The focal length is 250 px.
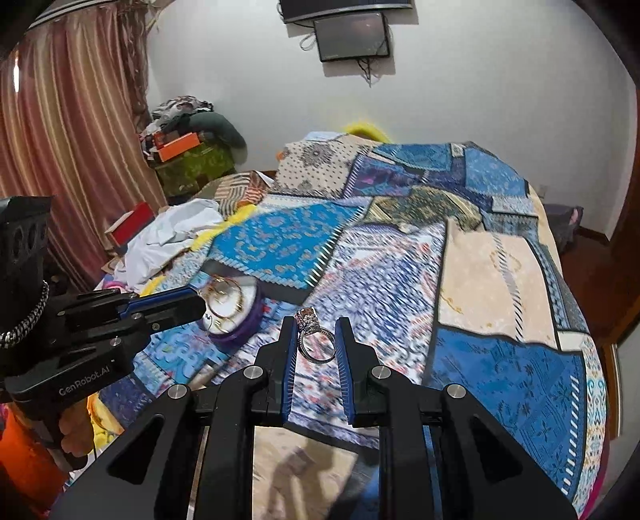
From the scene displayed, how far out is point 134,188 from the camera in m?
1.437

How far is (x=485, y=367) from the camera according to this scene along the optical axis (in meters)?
0.161

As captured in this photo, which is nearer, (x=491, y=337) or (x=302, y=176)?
(x=491, y=337)

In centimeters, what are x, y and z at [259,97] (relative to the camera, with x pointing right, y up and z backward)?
(-35.1, 113.5, -136.8)

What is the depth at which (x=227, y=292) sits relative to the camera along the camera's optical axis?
31.1 centimetres

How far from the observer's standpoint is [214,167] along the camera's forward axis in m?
1.573

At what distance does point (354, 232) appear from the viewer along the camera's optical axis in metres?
0.379

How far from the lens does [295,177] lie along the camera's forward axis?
0.671 metres

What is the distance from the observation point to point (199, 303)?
15.1 cm

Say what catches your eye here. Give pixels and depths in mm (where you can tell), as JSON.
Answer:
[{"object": "orange box", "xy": [180, 146], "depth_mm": 1298}, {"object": "striped curtain", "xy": [60, 160]}, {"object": "stone", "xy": [307, 318]}]

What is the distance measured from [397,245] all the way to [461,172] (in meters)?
0.491

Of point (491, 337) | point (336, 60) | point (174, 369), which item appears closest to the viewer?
point (491, 337)

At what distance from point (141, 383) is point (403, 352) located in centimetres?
30.6

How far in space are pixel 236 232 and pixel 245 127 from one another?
1.518m

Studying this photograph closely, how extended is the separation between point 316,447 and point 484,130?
1.597 metres

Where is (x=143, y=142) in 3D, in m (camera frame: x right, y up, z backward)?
(-1.272, 0.923, -1.378)

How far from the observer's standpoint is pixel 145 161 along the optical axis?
4.701ft

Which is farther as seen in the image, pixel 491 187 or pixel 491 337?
pixel 491 187
